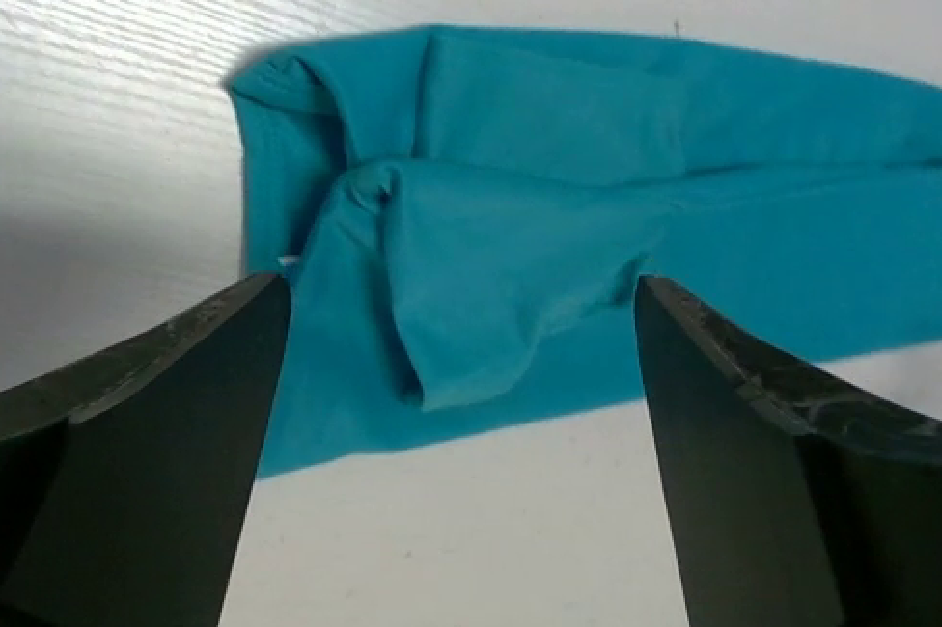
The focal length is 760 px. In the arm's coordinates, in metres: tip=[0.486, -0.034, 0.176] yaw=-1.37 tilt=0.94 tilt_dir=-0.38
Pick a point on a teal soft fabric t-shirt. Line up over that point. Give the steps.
Teal soft fabric t-shirt: pixel (468, 191)
Where the gripper would land: (218, 204)
Error right in the image ≈ 0.083 m
Error up in the image ≈ 0.002 m
Image right, in the arm's axes = (cos(yaw), sin(yaw)) = (cos(-1.37), sin(-1.37)) = (0.199, -0.980)
Image up, in the arm's axes = (-sin(yaw), cos(yaw)) = (0.980, 0.199)
Move = error right · image right + error up · image up = 0.083 · (0.199, -0.980) + 0.002 · (0.980, 0.199) = (0.018, -0.081) m
Target = tip + move = (0.486, -0.034) + (0.018, -0.081) = (0.504, -0.115) m
Distance to move = √(0.018² + (-0.081)²) = 0.083 m
Lined up before the move (within 0.02 m)? 0.083 ≥ 0.02, so no
